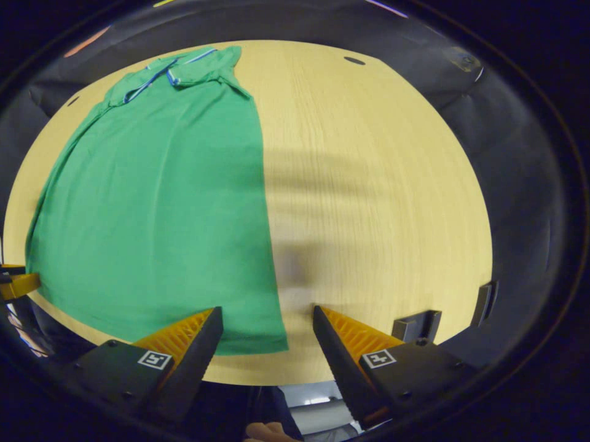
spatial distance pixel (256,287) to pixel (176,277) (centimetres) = 6.4
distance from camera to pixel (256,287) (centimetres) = 13.7
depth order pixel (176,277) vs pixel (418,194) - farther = pixel (418,194)
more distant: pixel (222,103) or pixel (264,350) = pixel (222,103)
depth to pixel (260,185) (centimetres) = 15.9
